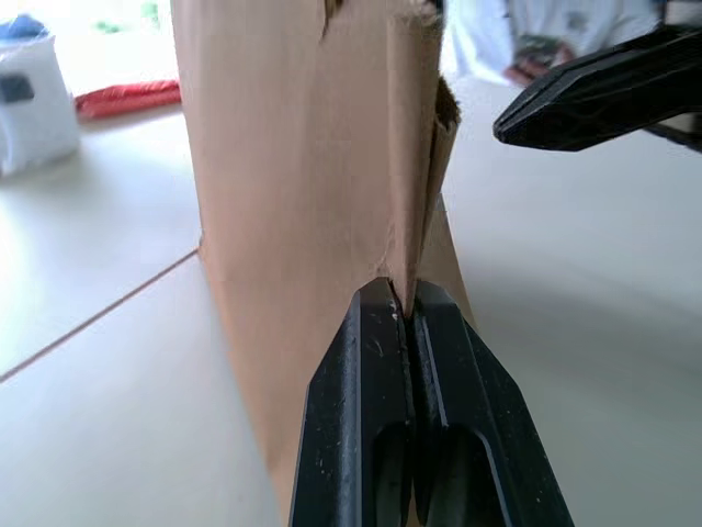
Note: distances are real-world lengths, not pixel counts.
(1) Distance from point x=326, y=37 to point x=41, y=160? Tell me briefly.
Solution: Approximately 0.336 meters.
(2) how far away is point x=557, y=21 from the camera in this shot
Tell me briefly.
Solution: That's 0.885 meters.
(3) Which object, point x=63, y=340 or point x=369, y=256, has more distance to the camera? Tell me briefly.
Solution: It's point x=63, y=340.
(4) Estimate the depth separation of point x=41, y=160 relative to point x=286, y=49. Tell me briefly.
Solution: My estimate is 0.217 meters.
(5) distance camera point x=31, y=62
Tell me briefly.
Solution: The depth is 0.313 meters.
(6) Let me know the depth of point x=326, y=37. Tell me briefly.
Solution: Roughly 0.097 meters.
